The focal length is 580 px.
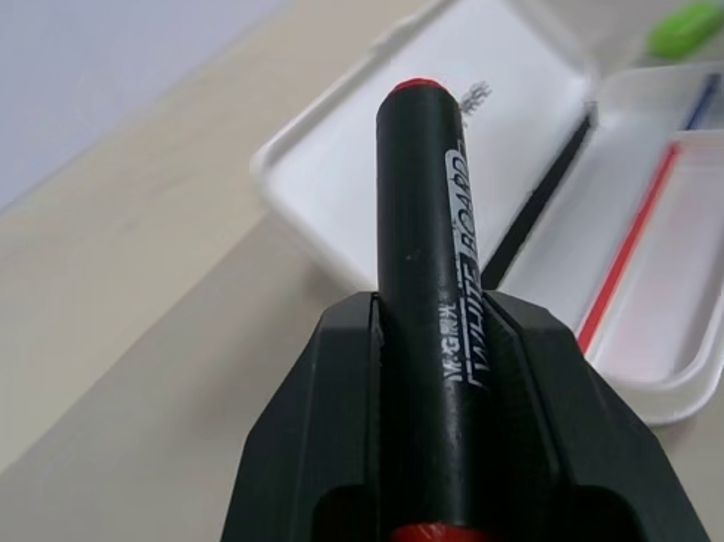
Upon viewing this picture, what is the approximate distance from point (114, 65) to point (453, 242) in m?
0.616

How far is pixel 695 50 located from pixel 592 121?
93 millimetres

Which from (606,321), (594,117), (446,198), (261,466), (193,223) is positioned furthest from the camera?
(193,223)

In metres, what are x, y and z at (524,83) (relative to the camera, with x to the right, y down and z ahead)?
(0.071, -0.083, 0.251)

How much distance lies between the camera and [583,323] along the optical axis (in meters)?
0.197

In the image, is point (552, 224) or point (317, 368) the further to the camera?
point (552, 224)

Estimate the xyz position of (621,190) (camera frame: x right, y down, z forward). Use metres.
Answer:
(0.109, -0.034, 0.239)

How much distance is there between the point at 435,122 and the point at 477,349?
52 mm

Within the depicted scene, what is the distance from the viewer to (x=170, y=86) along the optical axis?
65.8cm

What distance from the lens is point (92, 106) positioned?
603 millimetres

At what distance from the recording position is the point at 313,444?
62mm

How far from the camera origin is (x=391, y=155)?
0.367 feet

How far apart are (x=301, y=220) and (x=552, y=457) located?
0.484 feet

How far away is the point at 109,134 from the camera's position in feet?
2.067

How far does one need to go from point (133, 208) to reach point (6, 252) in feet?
0.465

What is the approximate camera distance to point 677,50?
0.301 m

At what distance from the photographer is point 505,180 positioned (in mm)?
224

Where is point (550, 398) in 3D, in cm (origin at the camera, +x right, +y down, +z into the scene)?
(2.1, 1.4, 6.4)

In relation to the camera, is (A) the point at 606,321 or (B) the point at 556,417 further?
(A) the point at 606,321

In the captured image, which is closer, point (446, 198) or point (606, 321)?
point (446, 198)

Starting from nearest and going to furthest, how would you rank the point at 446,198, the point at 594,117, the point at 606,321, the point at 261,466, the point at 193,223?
the point at 261,466 < the point at 446,198 < the point at 606,321 < the point at 594,117 < the point at 193,223

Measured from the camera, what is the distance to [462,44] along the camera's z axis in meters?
0.240

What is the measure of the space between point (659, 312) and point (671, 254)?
0.098 ft
